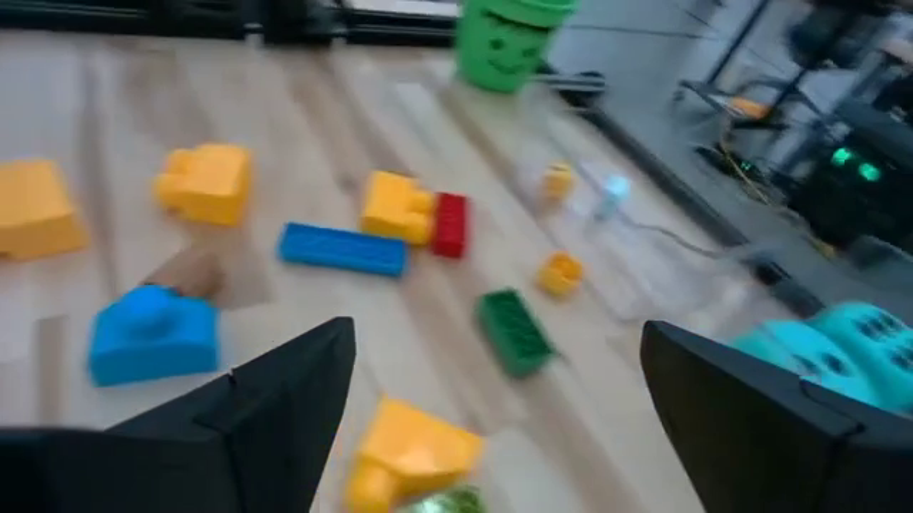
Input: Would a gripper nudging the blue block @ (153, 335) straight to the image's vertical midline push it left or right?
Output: right
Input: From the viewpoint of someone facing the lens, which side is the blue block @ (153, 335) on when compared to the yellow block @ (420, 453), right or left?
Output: right
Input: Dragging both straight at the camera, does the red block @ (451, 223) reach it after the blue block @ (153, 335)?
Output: yes
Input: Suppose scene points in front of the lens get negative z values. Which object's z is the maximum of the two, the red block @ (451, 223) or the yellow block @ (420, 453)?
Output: the yellow block
